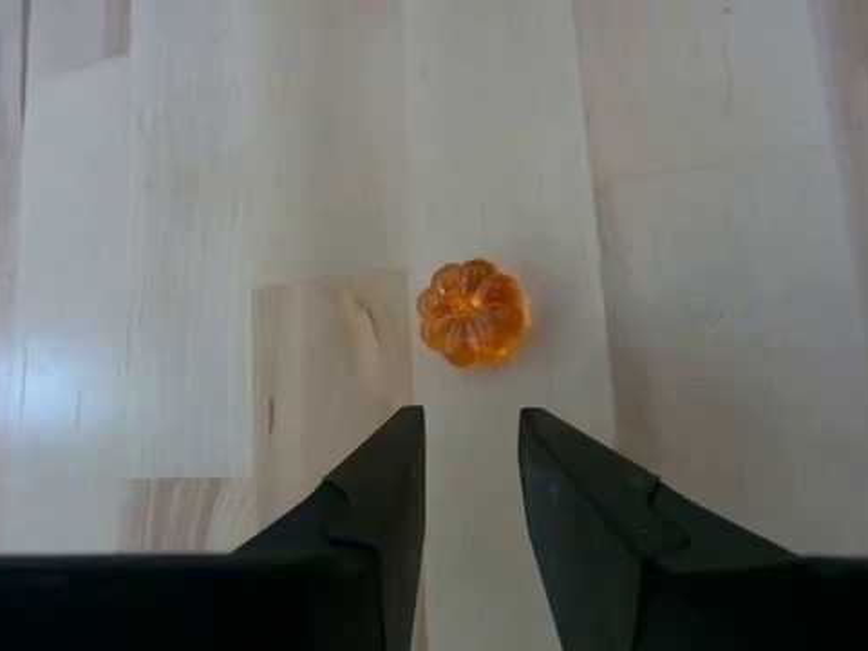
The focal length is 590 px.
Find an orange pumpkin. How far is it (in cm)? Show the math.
Pixel: (474, 313)
Edge pixels: (430, 282), (518, 348)
Apparent size = √((518 − 430)² + (348 − 282)²) = 110 px
True size ≈ 2.4 cm
Depth = focal length × true size ÷ apparent size = 590 × 2.4 ÷ 110 = 12.9 cm
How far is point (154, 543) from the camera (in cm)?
15.2
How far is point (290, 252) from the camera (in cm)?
15.0
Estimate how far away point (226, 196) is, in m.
0.16
